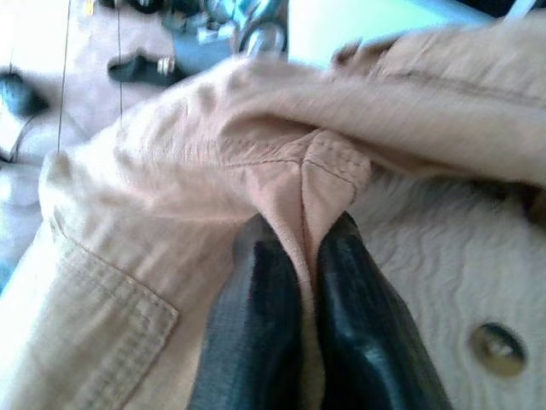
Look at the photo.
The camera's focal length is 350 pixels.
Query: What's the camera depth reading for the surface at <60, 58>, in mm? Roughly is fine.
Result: It's roughly 1058 mm from the lens.
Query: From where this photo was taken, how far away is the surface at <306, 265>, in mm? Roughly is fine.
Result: It's roughly 66 mm from the lens.
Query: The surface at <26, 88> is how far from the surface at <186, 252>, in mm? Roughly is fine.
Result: Roughly 1124 mm in a straight line.
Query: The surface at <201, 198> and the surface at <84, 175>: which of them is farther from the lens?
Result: The surface at <84, 175> is the more distant one.
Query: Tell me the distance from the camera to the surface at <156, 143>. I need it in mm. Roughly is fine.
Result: The camera is 128 mm from the surface at <156, 143>.
